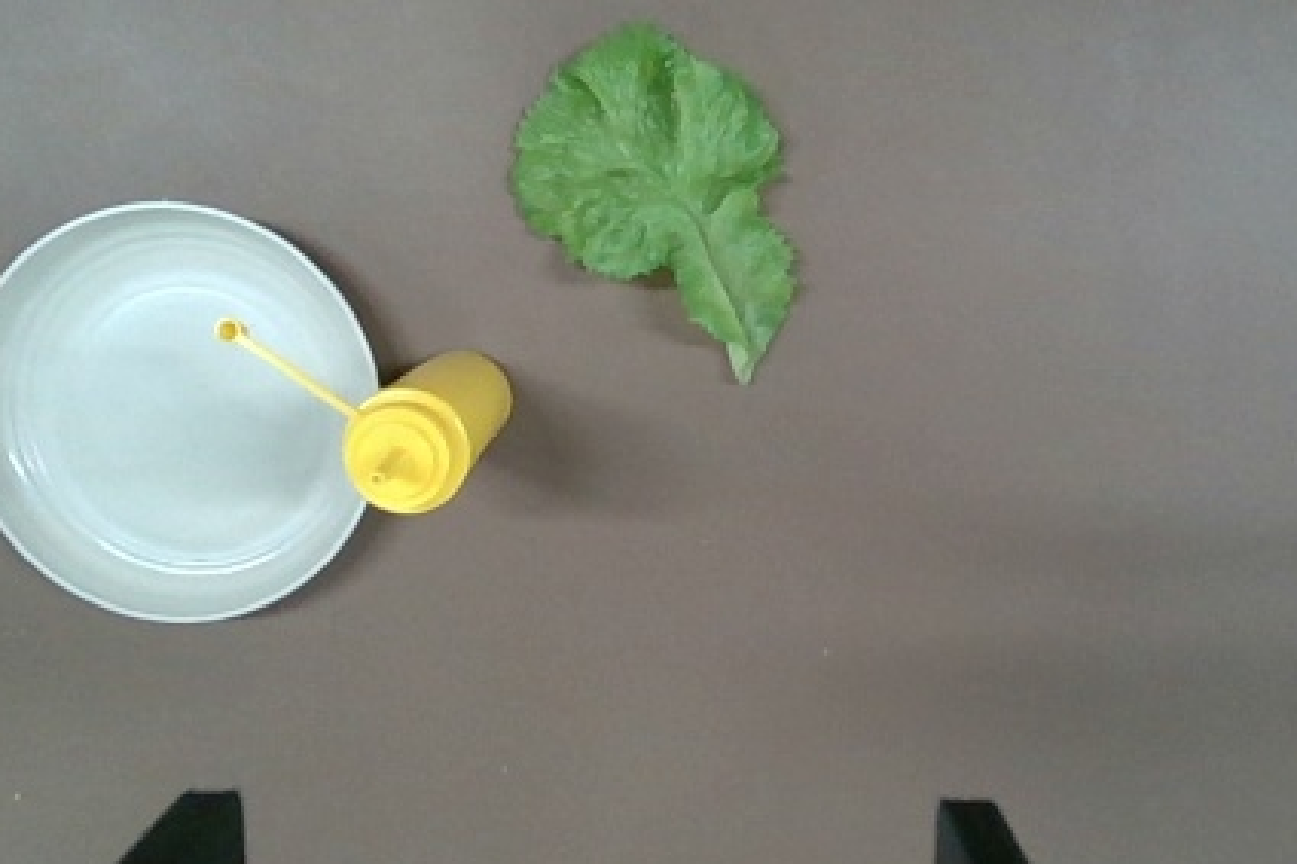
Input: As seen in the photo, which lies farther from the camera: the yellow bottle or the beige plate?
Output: The beige plate is further.
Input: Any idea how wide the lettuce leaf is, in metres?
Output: Probably around 0.146 m.
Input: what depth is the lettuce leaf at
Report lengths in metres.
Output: Around 0.549 m.
